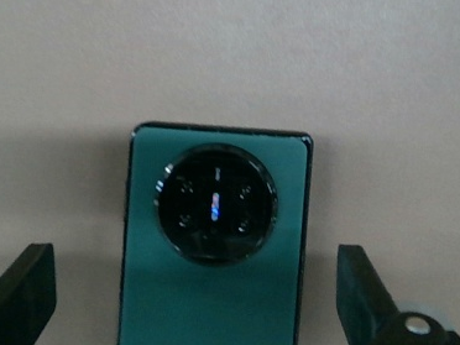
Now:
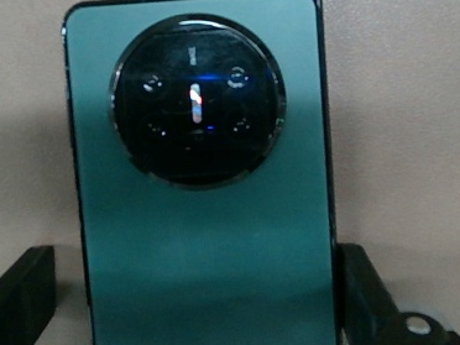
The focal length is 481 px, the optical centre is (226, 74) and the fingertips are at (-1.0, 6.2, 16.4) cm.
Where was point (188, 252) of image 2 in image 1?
[194, 308]
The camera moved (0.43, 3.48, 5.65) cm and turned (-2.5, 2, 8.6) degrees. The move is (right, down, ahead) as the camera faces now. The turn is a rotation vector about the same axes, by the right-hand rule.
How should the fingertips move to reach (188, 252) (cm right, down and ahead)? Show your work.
Match in image 1: (194, 308)
Lens distortion: small
Without the rotation = (194, 308) rotated by (2.5, -2, -8.6) degrees = (211, 286)
Shift in y = 286 - 252 = 34 px
Pixels from centre = 286 - 74 = 212 px
Depth = (focal length * move down - pixels from centre * move ahead) / shift = (481 * 3.48 - 212 * 5.65) / 34 = (1673.88 - 1197.8) / 34 = 476.08 / 34 = 14.0 cm
Right of the camera = (x - centre x) * depth / focal length = (188 - 226) * 14.0 / 481 = -1.1 cm
Down from the camera = (y - centre y) * depth / focal length = (252 - 74) * 14.0 / 481 = 5.2 cm
From the fingertips = (right, down, depth) - fingertips = (-1.1, 5.2, 14.0) - (-1.0, 6.2, 16.4) = (-0.1, -1.0, -2.4) cm
Between the fingers? maybe
